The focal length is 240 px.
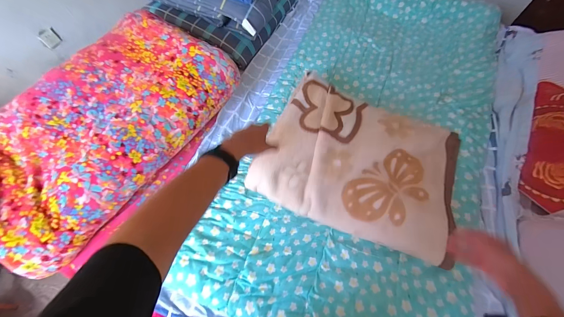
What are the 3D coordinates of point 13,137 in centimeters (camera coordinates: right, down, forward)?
(-84.4, -6.7, 76.6)

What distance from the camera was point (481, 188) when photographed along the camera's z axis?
0.880 meters

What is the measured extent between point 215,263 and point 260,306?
0.589ft

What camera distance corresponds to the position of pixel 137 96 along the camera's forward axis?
2.640 ft

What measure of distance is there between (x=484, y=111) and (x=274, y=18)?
39.82 inches

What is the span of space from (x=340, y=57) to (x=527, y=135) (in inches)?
29.94

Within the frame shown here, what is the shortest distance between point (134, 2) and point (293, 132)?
1.724 metres

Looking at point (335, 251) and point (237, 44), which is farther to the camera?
point (237, 44)

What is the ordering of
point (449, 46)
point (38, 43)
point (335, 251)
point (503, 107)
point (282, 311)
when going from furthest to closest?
point (38, 43)
point (449, 46)
point (503, 107)
point (335, 251)
point (282, 311)

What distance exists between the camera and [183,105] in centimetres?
81.6

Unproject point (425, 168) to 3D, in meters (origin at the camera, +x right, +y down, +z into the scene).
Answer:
(0.480, 0.034, 0.815)

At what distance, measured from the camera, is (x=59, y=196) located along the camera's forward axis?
67.9cm

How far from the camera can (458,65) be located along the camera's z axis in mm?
1089

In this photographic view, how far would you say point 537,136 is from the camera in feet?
2.804

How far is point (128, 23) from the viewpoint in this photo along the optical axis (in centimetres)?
92.6

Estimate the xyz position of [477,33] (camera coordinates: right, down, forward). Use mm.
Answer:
(909, -583, 1134)

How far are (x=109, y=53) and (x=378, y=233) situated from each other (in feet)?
3.590

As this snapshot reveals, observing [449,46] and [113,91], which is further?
[449,46]

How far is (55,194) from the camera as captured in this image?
2.235 ft

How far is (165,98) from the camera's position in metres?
0.796

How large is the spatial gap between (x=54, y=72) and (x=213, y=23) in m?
0.620

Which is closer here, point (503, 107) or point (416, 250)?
point (416, 250)

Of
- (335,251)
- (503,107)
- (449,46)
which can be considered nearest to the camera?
(335,251)
